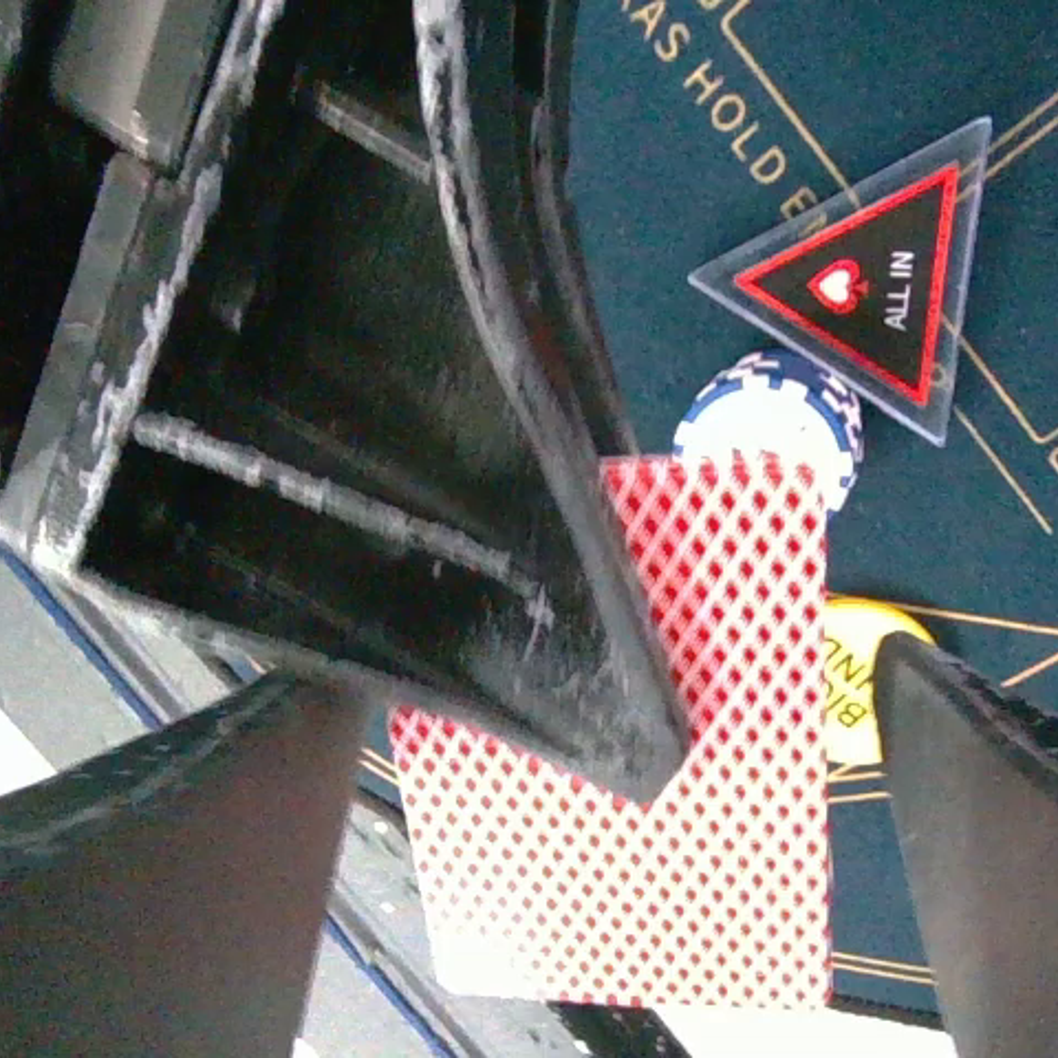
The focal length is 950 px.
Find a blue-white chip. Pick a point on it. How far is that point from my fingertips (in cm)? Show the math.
Where the fingertips would meet: pixel (615, 645), depth ≈ 14.9 cm
Blue-white chip: pixel (772, 406), depth ≈ 20.7 cm
Ahead = object depth - fingertip depth = 20.7 - 14.9 = 5.8 cm
Right of the fingertips ≈ 3.4 cm
Down from the fingertips ≈ -4.5 cm
Straight-line distance = √(ahead² + right² + down²) = √(5.8² + 3.4² + (-4.5)²) = 8.1 cm
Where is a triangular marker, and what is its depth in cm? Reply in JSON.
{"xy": [849, 287], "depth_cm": 21.5}
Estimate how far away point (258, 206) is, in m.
0.100
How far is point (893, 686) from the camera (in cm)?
12.3
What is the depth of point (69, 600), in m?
0.330
